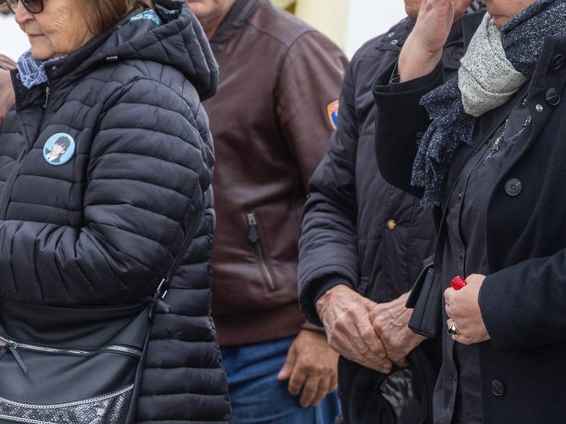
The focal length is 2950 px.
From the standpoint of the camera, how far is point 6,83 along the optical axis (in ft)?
22.1

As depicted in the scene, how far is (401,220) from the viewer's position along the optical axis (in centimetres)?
635

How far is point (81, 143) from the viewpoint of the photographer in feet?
19.0

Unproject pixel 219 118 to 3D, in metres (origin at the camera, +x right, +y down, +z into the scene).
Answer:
(-0.16, -0.23, 7.34)

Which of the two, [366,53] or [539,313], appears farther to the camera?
[366,53]

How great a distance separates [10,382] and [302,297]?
3.47 ft

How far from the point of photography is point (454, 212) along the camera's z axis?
18.5 feet

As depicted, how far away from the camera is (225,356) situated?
737 cm

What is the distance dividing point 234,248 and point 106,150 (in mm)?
1577

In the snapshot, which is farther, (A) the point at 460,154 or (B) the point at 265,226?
(B) the point at 265,226

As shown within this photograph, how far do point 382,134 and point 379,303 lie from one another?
17.0 inches

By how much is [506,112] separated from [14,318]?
1062 millimetres

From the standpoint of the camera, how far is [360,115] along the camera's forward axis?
675cm

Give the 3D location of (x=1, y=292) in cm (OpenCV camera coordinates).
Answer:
(-54, 16, 570)

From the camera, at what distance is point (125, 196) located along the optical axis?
18.4 ft

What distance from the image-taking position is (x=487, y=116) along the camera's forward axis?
5717 millimetres

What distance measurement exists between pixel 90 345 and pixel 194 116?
53 cm

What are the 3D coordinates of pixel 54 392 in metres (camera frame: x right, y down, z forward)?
(-0.43, 0.34, 5.63)

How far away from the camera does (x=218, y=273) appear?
7.25 metres

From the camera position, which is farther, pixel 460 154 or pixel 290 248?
pixel 290 248

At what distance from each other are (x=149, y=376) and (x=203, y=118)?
576 millimetres
